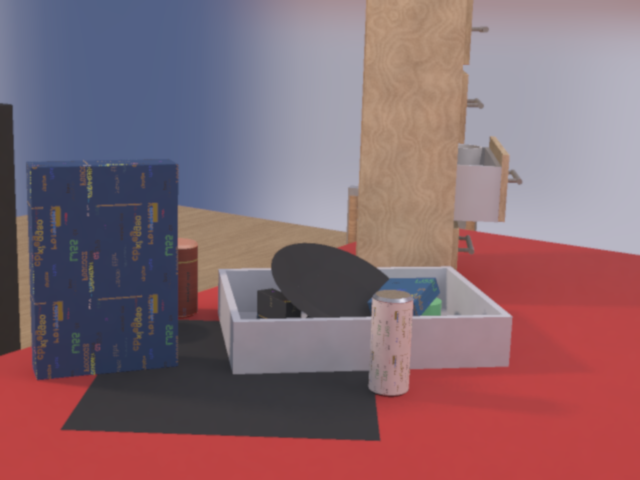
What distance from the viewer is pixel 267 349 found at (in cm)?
137.7

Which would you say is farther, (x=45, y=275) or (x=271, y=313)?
(x=271, y=313)

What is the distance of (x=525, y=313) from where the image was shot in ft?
5.640

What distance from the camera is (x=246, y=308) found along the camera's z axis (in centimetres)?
166.1

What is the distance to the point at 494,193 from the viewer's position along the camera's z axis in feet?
5.700

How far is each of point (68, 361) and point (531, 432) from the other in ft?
2.011

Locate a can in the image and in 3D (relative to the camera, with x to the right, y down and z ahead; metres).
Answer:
(390,343), at (0.091, 0.134, 1.289)

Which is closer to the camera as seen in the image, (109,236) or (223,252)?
(109,236)

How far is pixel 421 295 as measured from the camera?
147.1cm

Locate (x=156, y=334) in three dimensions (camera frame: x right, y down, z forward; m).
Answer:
(-0.226, 0.131, 1.377)

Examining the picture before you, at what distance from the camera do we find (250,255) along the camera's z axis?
19.499 ft

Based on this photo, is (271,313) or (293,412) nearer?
(293,412)

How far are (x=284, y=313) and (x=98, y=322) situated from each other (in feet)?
0.901

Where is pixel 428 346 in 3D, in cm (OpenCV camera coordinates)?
(15.4, 15.2, 141.7)

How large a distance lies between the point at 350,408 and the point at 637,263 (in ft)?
3.543

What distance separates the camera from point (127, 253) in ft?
4.389

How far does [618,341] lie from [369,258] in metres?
0.445

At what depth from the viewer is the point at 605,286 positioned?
1.920m
